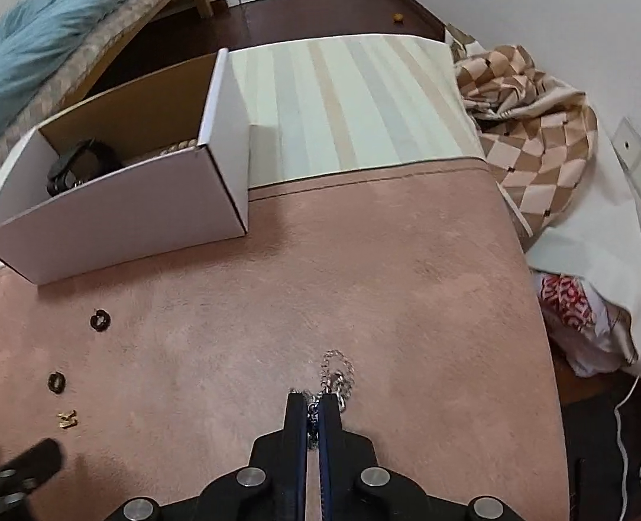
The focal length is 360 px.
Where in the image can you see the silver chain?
(337, 366)

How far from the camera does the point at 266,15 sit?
165.8 cm

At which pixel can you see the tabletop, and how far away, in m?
[374, 265], 0.192 m

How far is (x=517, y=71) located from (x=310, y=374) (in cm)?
74.9

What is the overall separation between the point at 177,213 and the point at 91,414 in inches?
4.87

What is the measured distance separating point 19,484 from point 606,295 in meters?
0.628

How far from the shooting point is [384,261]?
7.57 inches

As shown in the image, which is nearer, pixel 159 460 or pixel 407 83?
pixel 159 460

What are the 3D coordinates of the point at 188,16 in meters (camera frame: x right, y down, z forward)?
(-0.832, -1.644, 1.900)

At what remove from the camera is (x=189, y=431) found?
0.501 ft

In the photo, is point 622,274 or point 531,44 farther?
point 531,44

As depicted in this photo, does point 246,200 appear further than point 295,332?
Yes

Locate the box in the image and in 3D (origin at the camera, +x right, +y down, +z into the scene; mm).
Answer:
[123,206], at (-104, -32, 174)

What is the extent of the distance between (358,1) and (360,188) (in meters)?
2.021

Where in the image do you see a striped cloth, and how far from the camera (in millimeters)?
[349, 104], 277 millimeters

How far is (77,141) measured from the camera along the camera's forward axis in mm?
248

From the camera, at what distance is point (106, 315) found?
193mm

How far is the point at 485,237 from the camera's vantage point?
194 mm

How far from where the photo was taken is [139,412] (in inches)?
6.32

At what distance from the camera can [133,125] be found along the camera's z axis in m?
0.252

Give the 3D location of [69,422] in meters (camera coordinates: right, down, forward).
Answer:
(-0.146, 0.088, 0.159)
